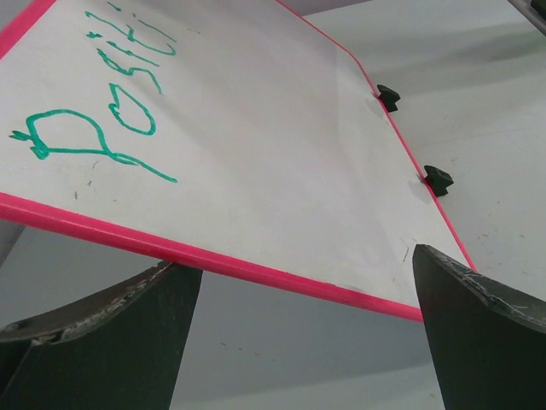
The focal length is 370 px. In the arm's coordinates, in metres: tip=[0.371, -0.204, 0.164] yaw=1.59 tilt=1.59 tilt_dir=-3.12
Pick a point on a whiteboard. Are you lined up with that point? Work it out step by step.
Whiteboard: at (171, 128)
Going straight down, the gripper lands at: (318, 279)
Offset right in the image ~ -0.058 m
Offset up in the image ~ 0.056 m
Image right, in the arm's axes = (cos(yaw), sin(yaw)) = (cos(1.59), sin(1.59)) = (-0.019, 1.000)
Image up, in the arm's axes = (-sin(yaw), cos(yaw)) = (-1.000, -0.019)
Move = offset right * image right + offset up * image up = -0.058 * (-0.019, 1.000) + 0.056 * (-1.000, -0.019) = (-0.055, -0.059) m
New position = tip + move = (0.371, -0.204) + (-0.055, -0.059) = (0.316, -0.263) m
Distance to move = sqrt((-0.055)**2 + (-0.059)**2) = 0.081 m
Lined up (within 0.02 m)? 0.081 >= 0.02, so no
